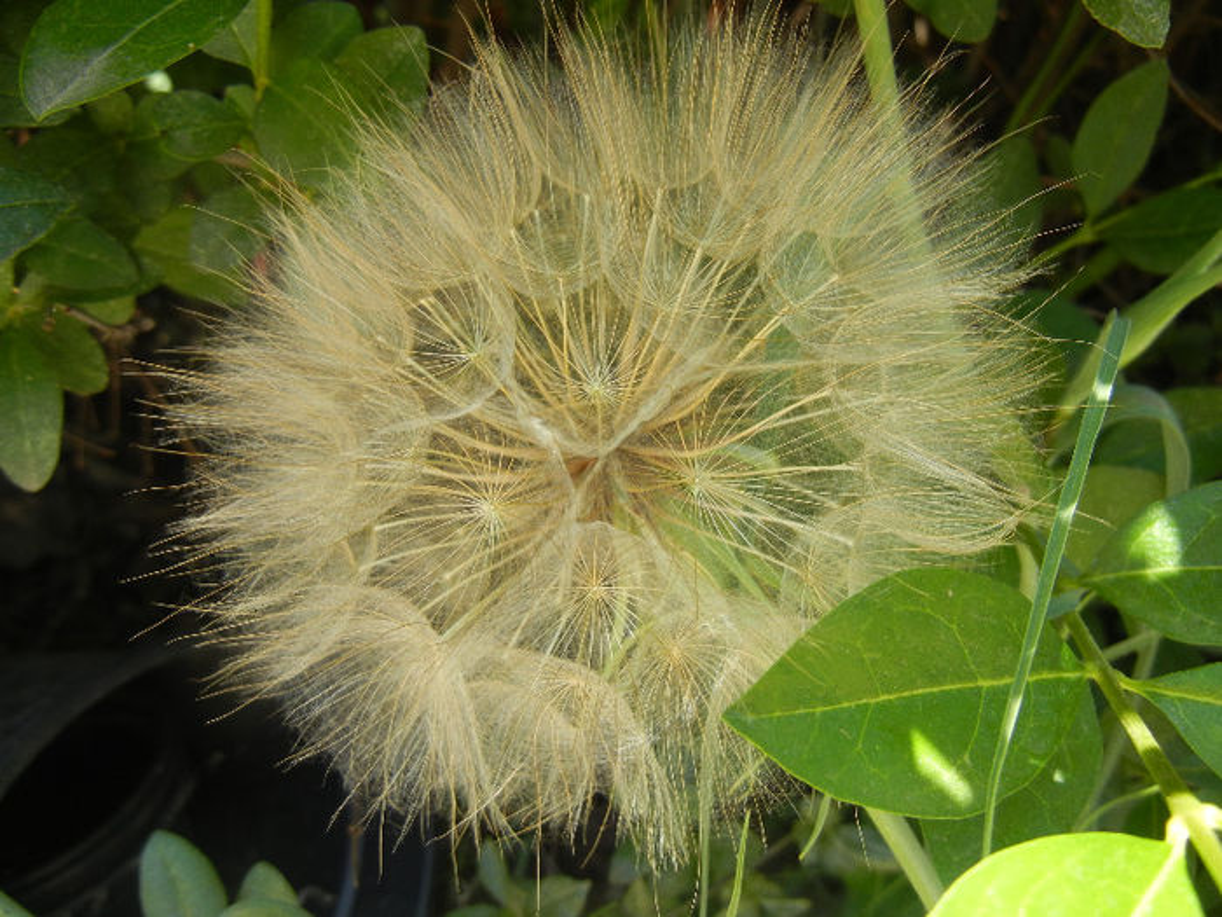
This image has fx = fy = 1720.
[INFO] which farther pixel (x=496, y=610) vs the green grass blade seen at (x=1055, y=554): pixel (x=496, y=610)
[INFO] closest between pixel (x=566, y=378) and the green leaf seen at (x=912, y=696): green leaf seen at (x=912, y=696)
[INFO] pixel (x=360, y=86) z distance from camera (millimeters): 230
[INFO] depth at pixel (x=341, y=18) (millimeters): 230
